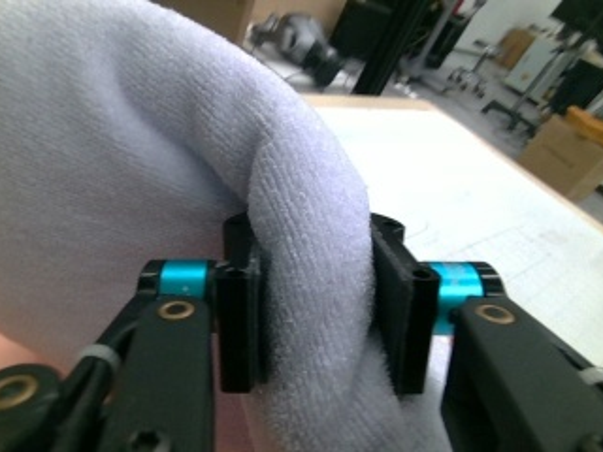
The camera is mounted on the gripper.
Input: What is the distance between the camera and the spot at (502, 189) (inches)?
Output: about 23.3 inches
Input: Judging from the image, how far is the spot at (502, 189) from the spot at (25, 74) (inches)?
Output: about 23.9 inches
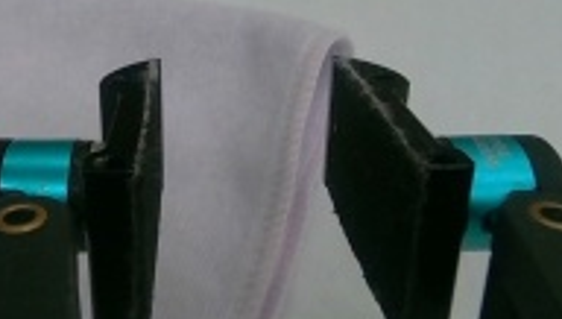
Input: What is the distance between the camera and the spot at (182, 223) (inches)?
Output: about 6.6 inches
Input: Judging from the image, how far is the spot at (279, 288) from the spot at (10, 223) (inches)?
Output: about 3.9 inches
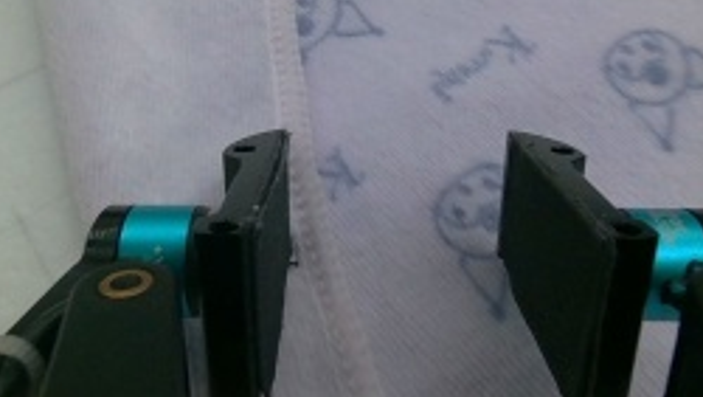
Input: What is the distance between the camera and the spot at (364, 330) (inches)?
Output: about 4.3 inches
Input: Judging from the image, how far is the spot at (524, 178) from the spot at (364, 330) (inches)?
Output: about 1.6 inches
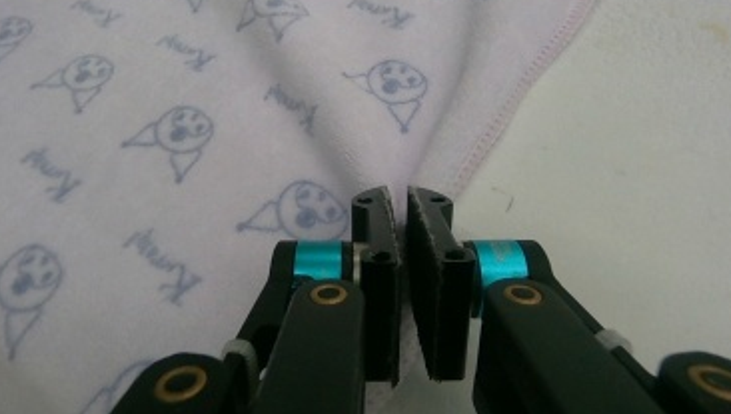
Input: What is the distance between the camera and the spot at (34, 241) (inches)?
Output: about 4.6 inches
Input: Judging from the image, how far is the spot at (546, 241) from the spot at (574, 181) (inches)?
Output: about 0.8 inches
